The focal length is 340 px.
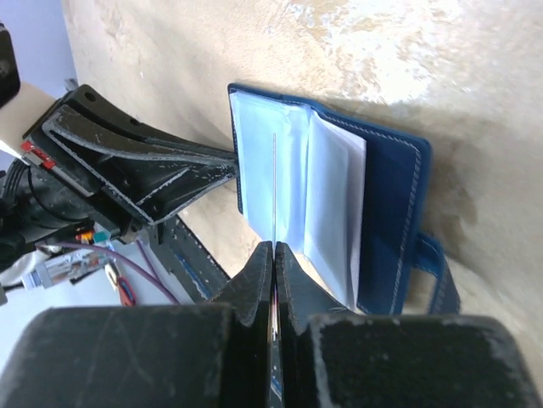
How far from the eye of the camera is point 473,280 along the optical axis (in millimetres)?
146

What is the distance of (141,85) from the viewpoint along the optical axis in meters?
0.361

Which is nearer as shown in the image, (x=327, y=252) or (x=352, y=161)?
(x=352, y=161)

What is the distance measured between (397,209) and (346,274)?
0.051m

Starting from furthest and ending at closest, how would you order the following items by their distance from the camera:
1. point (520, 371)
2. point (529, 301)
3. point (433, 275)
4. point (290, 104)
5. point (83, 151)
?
1. point (83, 151)
2. point (290, 104)
3. point (433, 275)
4. point (529, 301)
5. point (520, 371)

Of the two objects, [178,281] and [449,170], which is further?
[178,281]

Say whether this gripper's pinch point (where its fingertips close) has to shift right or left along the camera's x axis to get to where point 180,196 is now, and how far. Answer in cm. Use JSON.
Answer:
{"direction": "left", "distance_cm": 7.3}

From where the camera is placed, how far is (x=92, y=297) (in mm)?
2641

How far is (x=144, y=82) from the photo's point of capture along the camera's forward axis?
349 millimetres

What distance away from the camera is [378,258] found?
0.163m

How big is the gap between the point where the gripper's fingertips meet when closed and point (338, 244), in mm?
46

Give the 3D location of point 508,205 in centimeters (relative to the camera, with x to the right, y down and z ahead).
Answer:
(8.8, -0.2, 12.5)

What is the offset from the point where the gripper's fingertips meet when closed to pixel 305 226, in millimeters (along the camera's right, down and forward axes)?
(18, -7, 54)

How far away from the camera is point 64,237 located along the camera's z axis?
1.319 ft

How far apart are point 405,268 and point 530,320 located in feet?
0.167

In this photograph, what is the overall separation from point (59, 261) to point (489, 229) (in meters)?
0.808

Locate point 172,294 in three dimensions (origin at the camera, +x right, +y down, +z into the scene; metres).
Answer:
(-0.163, 0.131, 0.513)

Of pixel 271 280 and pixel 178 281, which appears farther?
pixel 178 281

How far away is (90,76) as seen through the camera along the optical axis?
0.498 m

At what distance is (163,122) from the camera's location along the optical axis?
1.137 ft

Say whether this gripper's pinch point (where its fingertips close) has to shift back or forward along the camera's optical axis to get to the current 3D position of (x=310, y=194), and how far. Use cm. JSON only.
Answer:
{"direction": "forward", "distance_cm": 4.0}

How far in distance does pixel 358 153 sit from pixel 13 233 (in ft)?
0.892

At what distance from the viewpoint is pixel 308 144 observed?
17.9 centimetres

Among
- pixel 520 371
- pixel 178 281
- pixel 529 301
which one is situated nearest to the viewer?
pixel 520 371

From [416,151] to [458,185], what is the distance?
24 millimetres

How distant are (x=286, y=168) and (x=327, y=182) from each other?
0.032m

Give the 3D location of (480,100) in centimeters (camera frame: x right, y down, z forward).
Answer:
(7.4, -4.0, 12.1)
